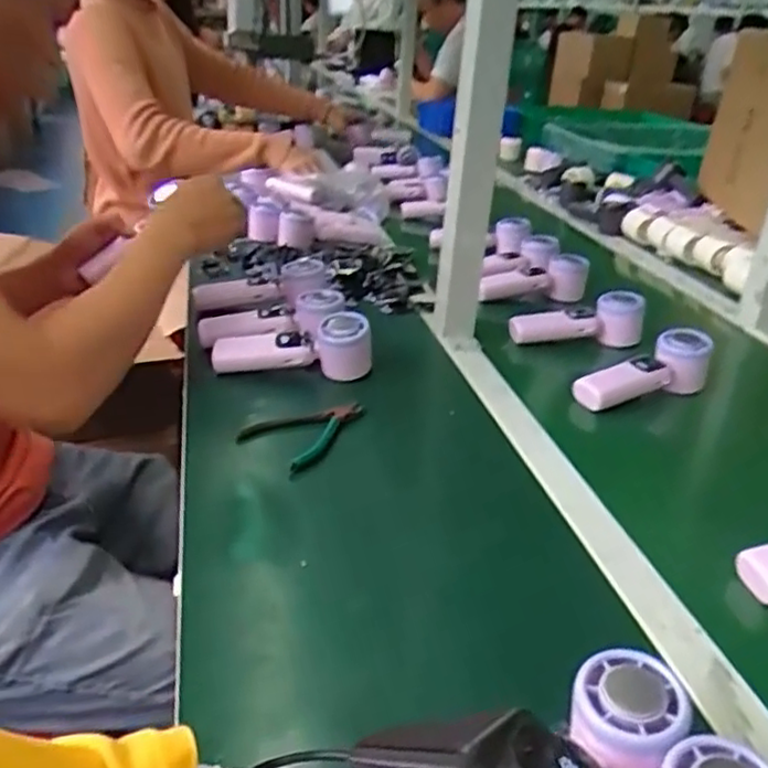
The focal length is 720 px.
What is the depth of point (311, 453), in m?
0.68
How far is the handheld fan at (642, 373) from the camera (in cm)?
79.9
